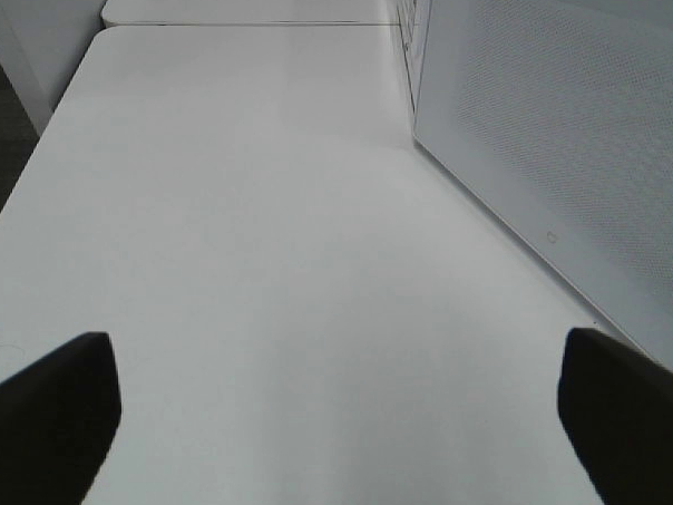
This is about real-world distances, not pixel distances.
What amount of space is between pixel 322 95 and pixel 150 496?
41.4 cm

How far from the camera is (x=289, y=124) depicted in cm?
55.7

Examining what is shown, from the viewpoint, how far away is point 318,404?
0.367 m

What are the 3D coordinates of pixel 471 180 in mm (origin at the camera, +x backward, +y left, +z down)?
(-480, -119, -64)

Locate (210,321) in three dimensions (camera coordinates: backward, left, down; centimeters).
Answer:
(-40.9, 9.3, 5.1)

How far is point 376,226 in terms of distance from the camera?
46.6 cm

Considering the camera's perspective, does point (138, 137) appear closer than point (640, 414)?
No

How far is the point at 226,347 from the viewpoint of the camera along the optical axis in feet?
1.295

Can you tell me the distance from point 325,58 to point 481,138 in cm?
26.5

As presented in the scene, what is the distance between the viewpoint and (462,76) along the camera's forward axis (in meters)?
0.438

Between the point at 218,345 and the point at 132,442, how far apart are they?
8.1 centimetres

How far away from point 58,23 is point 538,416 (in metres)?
0.625

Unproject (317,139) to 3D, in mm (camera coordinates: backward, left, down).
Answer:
(-541, 19, -112)

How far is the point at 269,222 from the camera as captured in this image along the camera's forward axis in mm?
472

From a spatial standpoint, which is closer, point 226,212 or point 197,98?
point 226,212

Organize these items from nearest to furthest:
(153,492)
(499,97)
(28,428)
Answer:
(28,428), (153,492), (499,97)

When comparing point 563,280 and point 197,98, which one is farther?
point 197,98

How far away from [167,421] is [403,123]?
1.169 feet

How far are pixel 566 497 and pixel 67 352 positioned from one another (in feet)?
1.033

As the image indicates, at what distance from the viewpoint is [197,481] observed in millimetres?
337

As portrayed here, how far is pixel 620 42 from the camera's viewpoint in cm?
29.7

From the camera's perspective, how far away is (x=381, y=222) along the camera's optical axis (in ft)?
1.542

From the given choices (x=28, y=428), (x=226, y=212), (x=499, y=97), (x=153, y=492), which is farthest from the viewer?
(x=226, y=212)
